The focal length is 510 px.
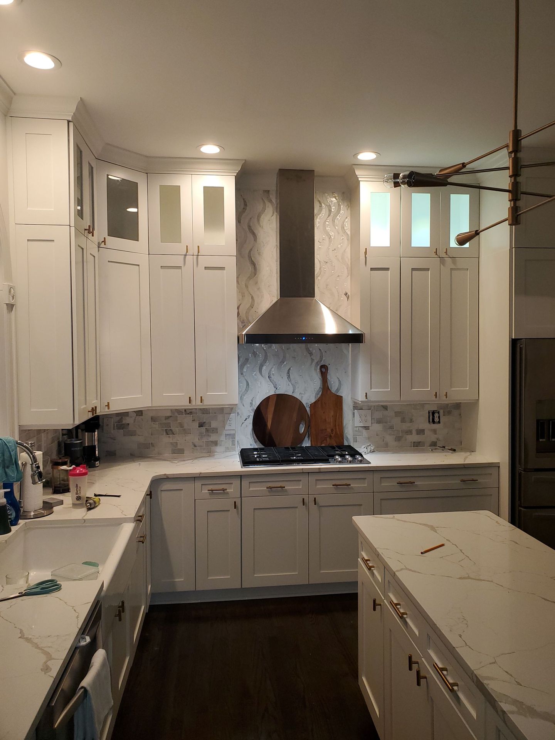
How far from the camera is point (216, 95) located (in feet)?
8.19

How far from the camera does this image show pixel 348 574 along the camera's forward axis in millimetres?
3393

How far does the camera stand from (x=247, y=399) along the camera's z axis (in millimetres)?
3816

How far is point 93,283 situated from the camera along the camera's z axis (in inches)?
119

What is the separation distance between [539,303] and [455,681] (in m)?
2.60

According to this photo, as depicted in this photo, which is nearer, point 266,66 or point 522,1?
point 522,1

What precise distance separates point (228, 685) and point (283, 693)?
0.28 metres

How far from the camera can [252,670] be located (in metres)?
2.62

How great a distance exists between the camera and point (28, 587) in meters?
1.66

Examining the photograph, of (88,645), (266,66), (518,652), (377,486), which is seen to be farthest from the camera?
(377,486)

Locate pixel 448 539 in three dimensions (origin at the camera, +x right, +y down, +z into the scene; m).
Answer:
(0.67, 0.66, 1.99)

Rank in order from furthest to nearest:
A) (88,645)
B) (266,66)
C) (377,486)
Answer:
(377,486), (266,66), (88,645)

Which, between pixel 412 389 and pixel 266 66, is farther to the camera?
pixel 412 389

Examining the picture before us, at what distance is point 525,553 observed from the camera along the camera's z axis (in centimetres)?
184

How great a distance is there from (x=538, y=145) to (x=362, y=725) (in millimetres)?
3312

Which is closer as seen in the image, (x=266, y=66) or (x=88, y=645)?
(x=88, y=645)

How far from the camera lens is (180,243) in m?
3.42

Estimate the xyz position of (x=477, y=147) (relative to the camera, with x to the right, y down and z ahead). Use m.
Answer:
(1.25, -1.39, 3.20)

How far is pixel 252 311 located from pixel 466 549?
7.66 ft

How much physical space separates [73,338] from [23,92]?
121 centimetres

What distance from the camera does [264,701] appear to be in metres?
2.39

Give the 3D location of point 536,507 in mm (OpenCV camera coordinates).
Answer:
(1638, 869, 3232)

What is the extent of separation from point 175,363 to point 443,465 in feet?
6.30
